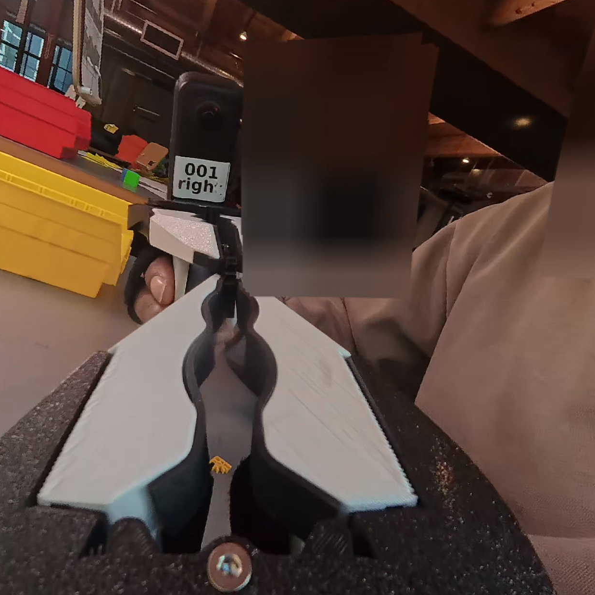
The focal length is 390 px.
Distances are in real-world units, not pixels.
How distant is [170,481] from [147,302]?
0.176 meters

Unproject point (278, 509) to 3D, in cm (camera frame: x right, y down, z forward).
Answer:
(-0.4, 4.1, 7.2)

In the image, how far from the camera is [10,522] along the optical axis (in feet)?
0.170

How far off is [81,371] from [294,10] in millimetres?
4399

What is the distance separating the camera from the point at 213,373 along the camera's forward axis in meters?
0.413

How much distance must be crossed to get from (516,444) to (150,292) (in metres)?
0.251

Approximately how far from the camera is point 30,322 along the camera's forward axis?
333mm

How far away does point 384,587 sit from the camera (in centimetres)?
5.0

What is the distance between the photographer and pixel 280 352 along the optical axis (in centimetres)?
9.8

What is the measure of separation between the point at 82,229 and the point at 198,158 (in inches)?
8.72

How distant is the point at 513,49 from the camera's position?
170.00 inches

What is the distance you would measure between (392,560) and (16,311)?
40.3cm

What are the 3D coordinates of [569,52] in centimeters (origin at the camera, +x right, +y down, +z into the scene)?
(258.3, -237.8, 448.4)

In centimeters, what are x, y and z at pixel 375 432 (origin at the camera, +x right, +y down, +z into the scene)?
(1.4, 2.7, 7.8)

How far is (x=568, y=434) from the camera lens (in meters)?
0.254

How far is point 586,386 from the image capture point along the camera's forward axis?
26.1 centimetres

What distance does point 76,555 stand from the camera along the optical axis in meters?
0.050
